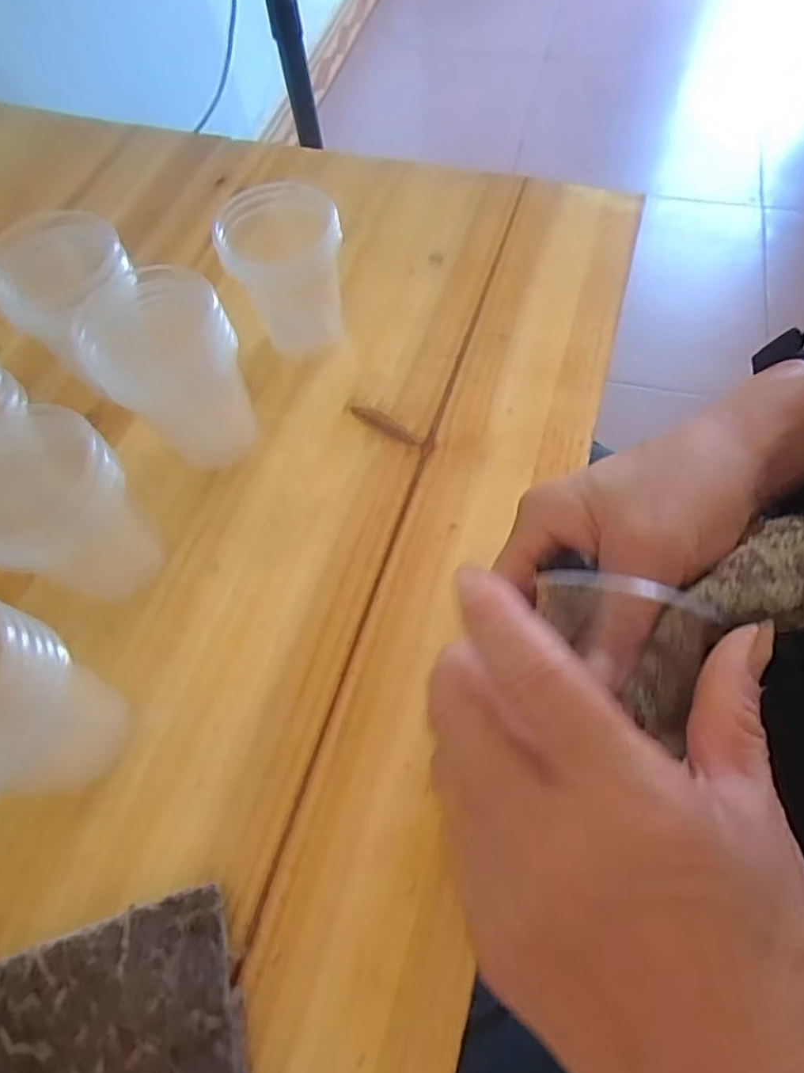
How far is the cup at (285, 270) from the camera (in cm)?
35.8
